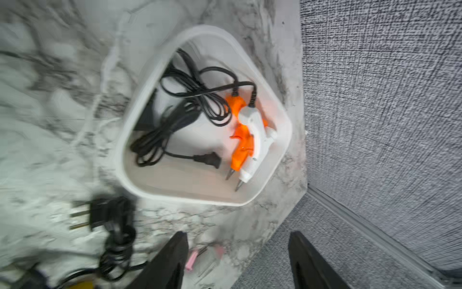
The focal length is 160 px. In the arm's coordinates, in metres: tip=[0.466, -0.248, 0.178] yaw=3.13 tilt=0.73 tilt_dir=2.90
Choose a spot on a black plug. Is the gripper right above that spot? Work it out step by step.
Black plug: pixel (210, 159)
Going straight down, the gripper lands at: (152, 134)
Gap right in the picture: about 0.069 m
Gap up in the picture: about -0.067 m
Picture right, in the arm's axes = (cos(yaw), sin(yaw)) = (cos(3.13), sin(3.13)) = (-1.000, 0.012)
Picture up, in the arm's axes = (-sin(yaw), cos(yaw)) = (-0.012, -1.000)
Move = gap right * picture right + gap up * picture up = 0.069 * (-1.000, 0.012) + (-0.067) * (-0.012, -1.000) = (-0.068, 0.068) m
New position = tip + move = (0.466, -0.248) + (-0.068, 0.068) = (0.398, -0.180) m
Distance to move = sqrt((-0.068)^2 + 0.068^2) = 0.096 m
Lined up (within 0.02 m)? 0.096 >= 0.02, so no
